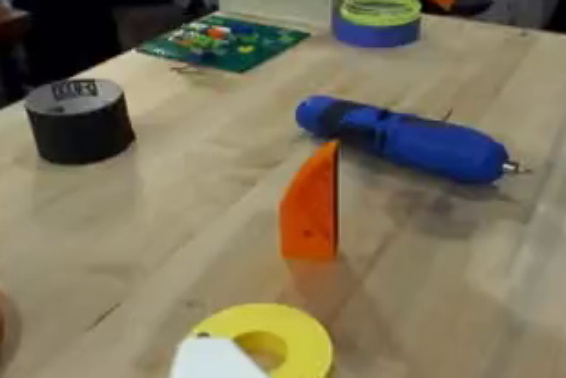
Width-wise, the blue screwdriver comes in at 42 mm.
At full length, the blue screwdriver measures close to 215 mm.
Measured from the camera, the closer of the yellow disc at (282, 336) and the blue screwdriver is the yellow disc.
